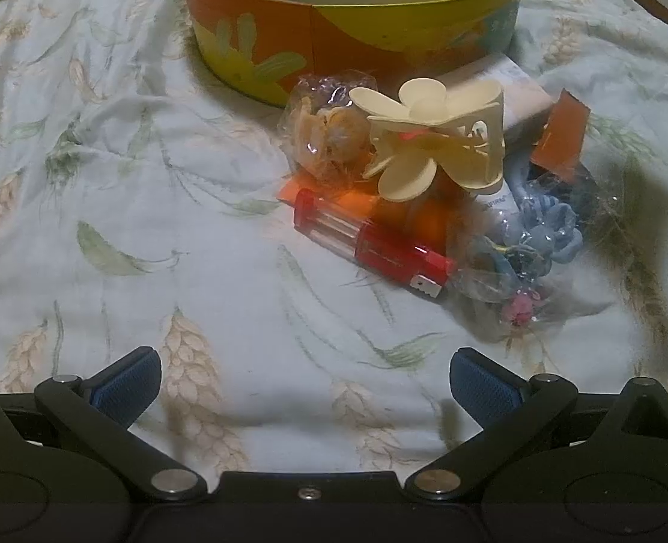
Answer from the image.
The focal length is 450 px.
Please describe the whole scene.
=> A small pile of odds and ends, including a cream flower-shaped item, a red see-through object and things in clear plastic wrap, sits on a pale cloth printed with leaves and ears of grain. Behind the pile is the lower part of a colorful rounded container. Dark gripper fingers with blue pads reach in along the bottom of the picture.
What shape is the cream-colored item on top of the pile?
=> It is shaped like a flower with rounded petals.
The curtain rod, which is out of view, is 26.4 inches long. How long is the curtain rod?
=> The curtain rod is 26.4 inches long.
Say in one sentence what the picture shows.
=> The picture shows a robot gripper in front of a small heap of colorful items lying on a patterned cloth beside a painted container.
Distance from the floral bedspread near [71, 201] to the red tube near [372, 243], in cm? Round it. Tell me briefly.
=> I'd say 18 cm.
